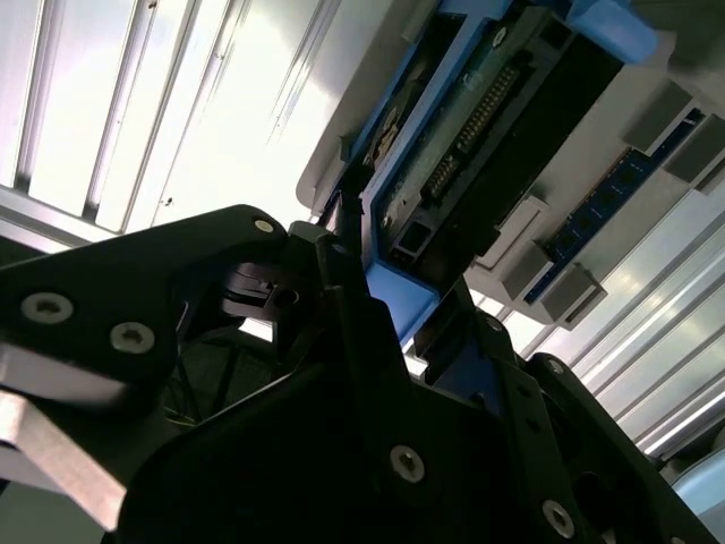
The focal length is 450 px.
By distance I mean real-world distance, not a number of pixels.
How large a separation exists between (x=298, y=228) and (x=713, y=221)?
0.299m

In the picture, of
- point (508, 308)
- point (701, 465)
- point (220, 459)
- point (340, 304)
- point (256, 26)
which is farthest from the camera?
point (701, 465)

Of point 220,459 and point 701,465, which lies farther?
point 701,465

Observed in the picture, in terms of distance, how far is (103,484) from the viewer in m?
0.061

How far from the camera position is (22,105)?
0.802 feet

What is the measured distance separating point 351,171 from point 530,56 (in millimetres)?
120

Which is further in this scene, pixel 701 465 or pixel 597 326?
pixel 701 465

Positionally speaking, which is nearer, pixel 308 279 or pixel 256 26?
pixel 308 279

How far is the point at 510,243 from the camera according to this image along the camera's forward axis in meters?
0.278

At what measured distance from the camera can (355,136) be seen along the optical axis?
253 mm

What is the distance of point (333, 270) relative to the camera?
0.107m

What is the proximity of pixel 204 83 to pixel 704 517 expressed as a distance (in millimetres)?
535

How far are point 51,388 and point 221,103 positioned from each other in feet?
0.709

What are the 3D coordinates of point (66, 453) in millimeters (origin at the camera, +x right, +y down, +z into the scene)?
(-42, 26, 63)

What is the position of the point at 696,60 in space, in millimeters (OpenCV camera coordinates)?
(83, -52, 111)

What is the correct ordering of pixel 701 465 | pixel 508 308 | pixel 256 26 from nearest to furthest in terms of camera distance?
pixel 256 26, pixel 508 308, pixel 701 465

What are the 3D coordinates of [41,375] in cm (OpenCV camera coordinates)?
(-4.5, 1.5, 6.2)

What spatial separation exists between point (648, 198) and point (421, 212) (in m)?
0.227

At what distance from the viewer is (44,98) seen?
243 millimetres

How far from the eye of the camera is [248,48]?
9.18 inches

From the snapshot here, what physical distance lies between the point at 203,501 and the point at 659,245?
33.2 cm

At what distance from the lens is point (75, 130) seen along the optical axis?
0.829 feet

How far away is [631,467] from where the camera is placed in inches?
3.69
